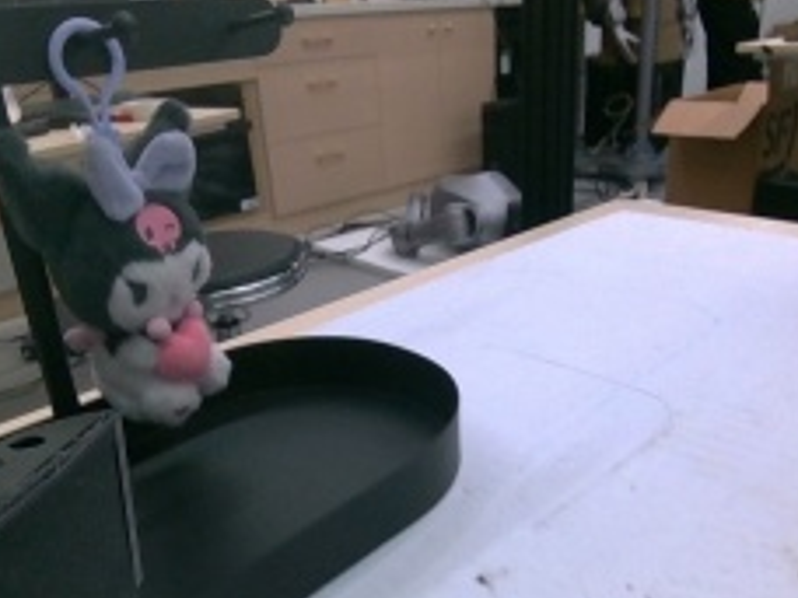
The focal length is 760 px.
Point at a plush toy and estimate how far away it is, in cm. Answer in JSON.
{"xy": [106, 218], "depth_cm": 28.0}
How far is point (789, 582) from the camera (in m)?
0.27
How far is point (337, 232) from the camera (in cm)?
298.0
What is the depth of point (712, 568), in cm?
27.5
